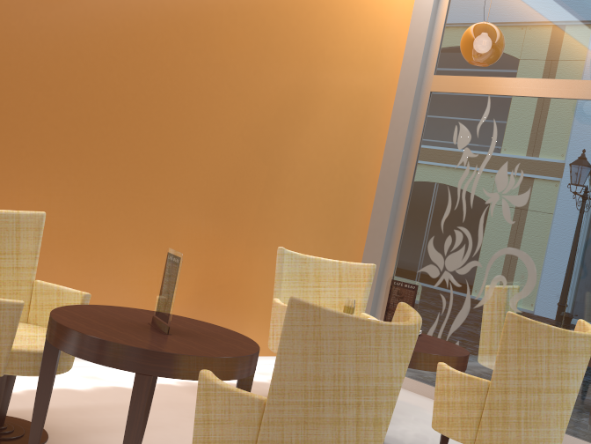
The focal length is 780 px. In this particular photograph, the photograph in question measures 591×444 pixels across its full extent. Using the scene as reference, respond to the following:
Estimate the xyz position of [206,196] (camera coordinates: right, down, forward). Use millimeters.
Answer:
(-626, -182, 5465)

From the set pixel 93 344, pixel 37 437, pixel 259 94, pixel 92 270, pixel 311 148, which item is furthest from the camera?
pixel 311 148

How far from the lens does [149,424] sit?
4179 millimetres

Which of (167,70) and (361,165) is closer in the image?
(167,70)

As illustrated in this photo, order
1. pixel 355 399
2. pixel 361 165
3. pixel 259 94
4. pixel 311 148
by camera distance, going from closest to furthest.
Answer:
pixel 355 399, pixel 259 94, pixel 311 148, pixel 361 165

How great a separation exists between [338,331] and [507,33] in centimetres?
455

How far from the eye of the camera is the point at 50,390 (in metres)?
3.19

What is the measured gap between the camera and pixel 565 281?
568 cm

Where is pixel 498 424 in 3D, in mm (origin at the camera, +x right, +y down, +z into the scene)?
(943, 939, 3627)

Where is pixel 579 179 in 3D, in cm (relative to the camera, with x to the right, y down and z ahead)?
(208, -31, 571)

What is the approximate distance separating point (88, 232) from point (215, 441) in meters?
2.58

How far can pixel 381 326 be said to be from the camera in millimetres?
2477

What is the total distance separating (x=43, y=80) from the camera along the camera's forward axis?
14.7 feet

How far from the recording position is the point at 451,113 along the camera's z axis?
6520 mm

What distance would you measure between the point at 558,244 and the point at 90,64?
11.6 feet

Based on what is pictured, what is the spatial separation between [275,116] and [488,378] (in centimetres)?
258

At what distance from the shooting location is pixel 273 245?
237 inches

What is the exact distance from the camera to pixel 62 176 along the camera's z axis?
4645 mm

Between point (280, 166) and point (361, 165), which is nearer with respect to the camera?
point (280, 166)

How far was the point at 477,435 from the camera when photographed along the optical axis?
3.66m

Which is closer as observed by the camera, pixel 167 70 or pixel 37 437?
pixel 37 437

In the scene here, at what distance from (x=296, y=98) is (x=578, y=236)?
232 centimetres

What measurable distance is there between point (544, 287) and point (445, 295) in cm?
85
